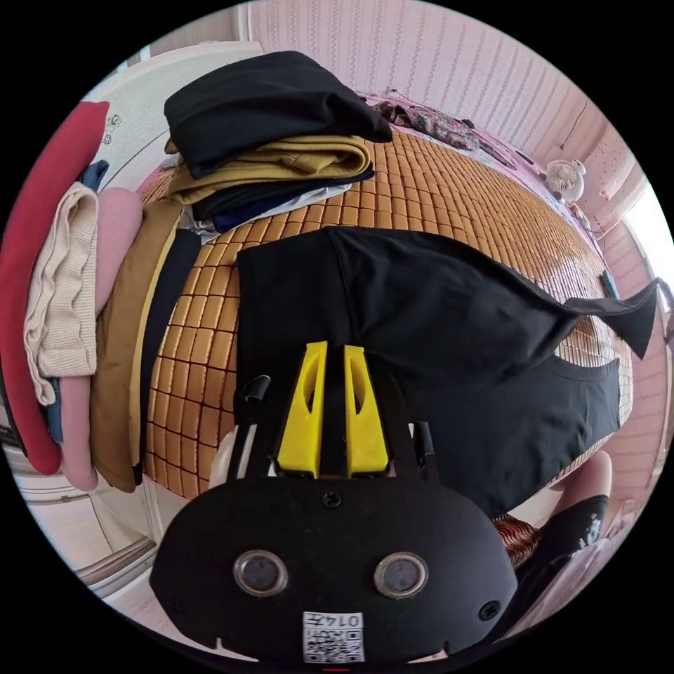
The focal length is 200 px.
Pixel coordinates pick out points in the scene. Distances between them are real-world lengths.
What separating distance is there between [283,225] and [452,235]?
0.867ft

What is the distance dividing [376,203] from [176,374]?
1.233ft

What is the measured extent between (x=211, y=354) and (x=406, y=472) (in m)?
0.222

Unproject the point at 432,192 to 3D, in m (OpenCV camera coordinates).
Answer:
(0.180, -0.291, 0.290)

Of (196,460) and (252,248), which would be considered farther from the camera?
(252,248)

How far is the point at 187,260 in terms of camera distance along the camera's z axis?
198 millimetres

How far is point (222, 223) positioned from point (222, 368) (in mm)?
190

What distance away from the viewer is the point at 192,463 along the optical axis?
16.4cm

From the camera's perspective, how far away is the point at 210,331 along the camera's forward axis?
204mm

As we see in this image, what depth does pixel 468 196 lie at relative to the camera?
30.6cm

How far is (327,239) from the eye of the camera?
23.5 cm

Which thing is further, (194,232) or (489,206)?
(489,206)

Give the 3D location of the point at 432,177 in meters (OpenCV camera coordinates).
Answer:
(0.201, -0.361, 0.309)

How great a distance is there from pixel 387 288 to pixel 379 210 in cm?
15.3

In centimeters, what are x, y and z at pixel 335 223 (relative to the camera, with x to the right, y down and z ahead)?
(-0.5, -17.0, 25.2)

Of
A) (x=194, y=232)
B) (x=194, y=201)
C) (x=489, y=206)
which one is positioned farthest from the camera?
(x=489, y=206)

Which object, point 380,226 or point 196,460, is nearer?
point 196,460

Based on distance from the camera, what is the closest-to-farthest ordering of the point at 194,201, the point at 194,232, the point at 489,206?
1. the point at 194,201
2. the point at 194,232
3. the point at 489,206

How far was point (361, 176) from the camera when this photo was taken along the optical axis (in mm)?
240

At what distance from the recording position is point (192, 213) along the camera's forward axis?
0.597ft

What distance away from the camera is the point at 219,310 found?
0.211 meters

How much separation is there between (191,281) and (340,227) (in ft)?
0.717

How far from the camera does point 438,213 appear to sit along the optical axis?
273 mm
